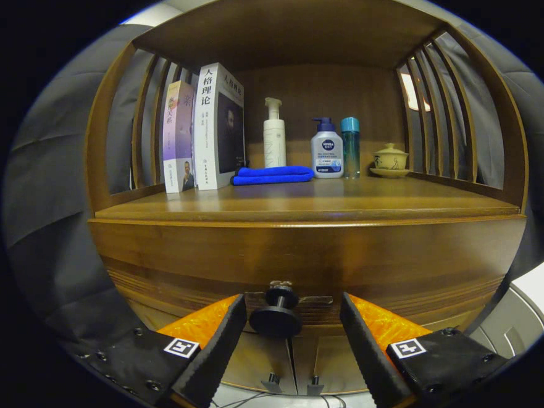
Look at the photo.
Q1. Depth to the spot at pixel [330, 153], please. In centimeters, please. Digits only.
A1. 35.5

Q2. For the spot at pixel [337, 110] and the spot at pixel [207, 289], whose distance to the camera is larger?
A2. spot at pixel [337, 110]

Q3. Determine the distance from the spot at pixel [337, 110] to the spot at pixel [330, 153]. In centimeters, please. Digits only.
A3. 17.7

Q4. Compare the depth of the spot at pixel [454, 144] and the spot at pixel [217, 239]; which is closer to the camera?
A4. spot at pixel [217, 239]

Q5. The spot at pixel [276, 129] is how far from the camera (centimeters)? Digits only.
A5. 36.8

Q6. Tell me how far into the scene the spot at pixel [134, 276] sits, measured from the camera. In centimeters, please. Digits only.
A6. 20.0

